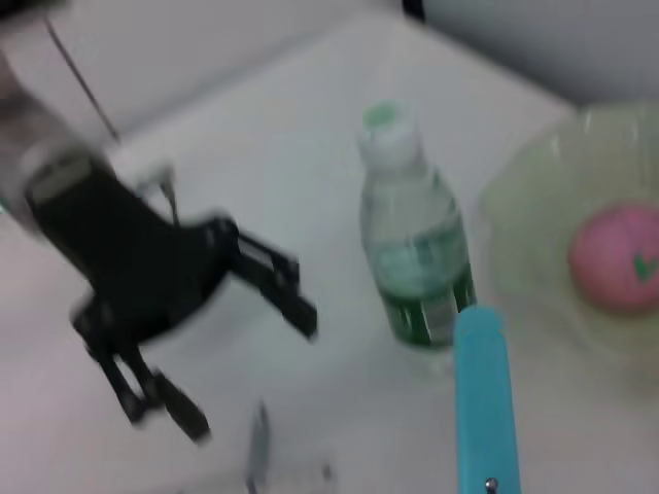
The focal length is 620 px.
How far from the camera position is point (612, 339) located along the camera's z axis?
1.294 ft

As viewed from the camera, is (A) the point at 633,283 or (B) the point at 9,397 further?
(B) the point at 9,397

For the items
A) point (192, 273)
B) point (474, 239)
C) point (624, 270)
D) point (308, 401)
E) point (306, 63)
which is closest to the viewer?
point (192, 273)

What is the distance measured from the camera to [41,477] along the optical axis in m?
0.45

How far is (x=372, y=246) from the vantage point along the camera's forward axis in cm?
35.1

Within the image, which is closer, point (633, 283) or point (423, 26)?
point (633, 283)

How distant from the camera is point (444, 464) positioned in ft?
1.21

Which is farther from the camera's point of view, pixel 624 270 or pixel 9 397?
pixel 9 397

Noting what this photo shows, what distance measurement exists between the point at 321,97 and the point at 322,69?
5.7 centimetres

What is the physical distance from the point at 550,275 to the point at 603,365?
6.5cm

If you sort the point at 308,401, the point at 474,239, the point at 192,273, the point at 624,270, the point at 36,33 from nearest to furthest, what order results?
the point at 192,273 → the point at 624,270 → the point at 308,401 → the point at 474,239 → the point at 36,33

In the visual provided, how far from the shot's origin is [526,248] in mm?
424

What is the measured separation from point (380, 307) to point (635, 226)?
180 mm

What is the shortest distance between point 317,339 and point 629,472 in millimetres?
217

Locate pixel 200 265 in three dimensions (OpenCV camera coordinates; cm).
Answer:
(-6.3, 0.8, 28.7)

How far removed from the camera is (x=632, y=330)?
39.2 cm

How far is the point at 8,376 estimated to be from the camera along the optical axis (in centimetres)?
52.5

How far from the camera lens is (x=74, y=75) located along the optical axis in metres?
0.69

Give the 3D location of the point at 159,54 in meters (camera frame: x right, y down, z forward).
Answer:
(-0.202, -0.222, 0.717)

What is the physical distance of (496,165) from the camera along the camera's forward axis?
53.5 centimetres

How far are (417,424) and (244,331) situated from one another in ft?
0.53

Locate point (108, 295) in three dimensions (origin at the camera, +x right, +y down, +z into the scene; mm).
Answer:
(-102, 21, 280)

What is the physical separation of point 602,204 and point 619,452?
193mm
